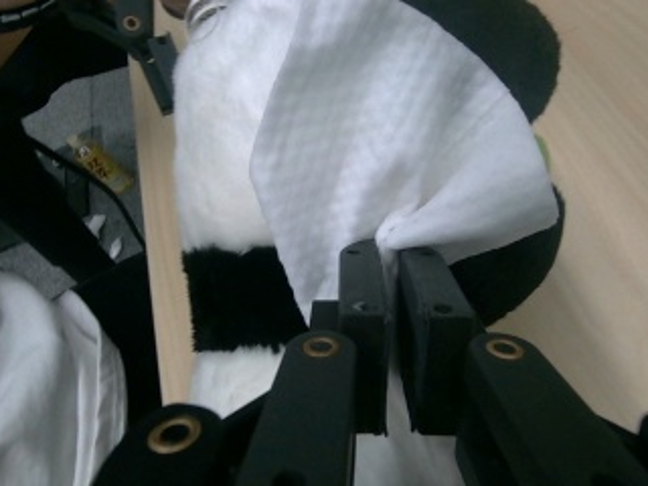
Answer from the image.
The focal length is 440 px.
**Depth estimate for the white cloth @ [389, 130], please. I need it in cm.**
11.1 cm

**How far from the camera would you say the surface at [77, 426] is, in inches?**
12.3 in

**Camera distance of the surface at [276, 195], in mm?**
115 mm

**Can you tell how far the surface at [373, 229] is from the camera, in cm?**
11.6 cm

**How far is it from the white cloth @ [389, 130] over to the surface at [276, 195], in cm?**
3.3 cm

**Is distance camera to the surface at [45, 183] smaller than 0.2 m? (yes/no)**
no

